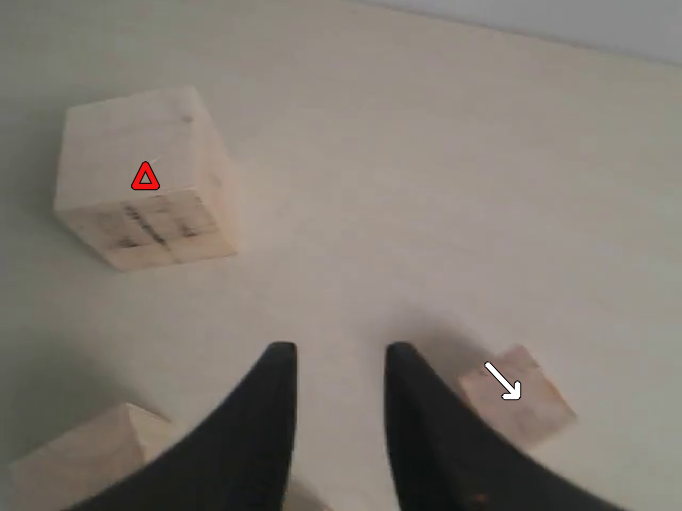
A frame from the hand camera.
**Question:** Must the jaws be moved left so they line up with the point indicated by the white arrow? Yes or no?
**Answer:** No.

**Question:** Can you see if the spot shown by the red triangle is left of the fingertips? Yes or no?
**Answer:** Yes.

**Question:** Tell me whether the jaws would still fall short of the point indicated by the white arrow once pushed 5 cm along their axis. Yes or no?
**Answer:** Yes.

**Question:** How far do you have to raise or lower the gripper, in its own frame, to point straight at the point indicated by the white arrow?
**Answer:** 8.5 cm down.

